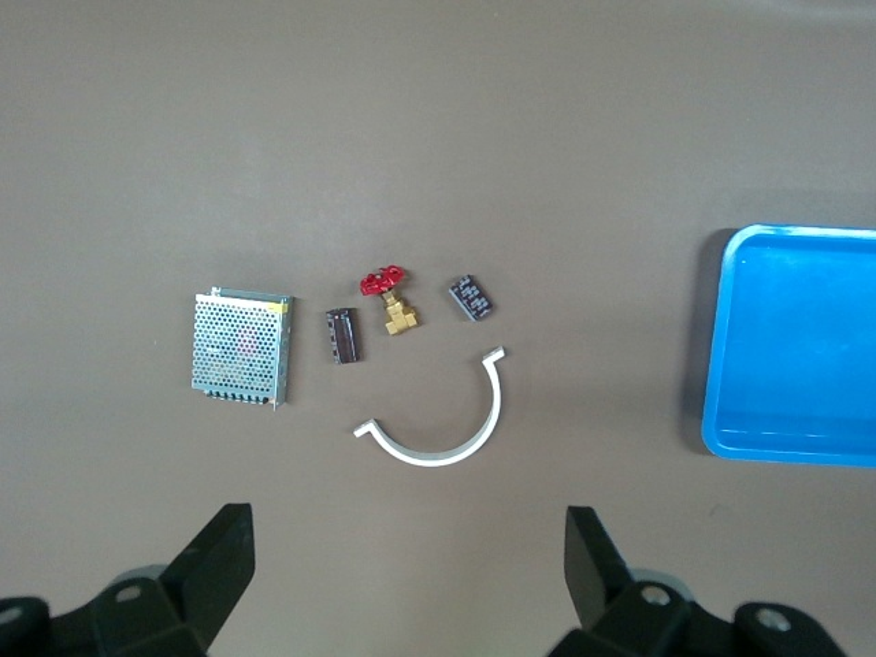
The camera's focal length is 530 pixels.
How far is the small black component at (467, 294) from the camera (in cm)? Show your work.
True span ≈ 5.1 cm
Edge pixels: (457, 281), (485, 317)
Span in pixels = √((485 - 457)² + (317 - 281)²) = 46 px
Depth = focal length × true span / span in pixels = 530 × 5.1 / 46 = 58.8 cm
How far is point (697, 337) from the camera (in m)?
0.613
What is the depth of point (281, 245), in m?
0.618
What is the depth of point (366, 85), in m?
0.589
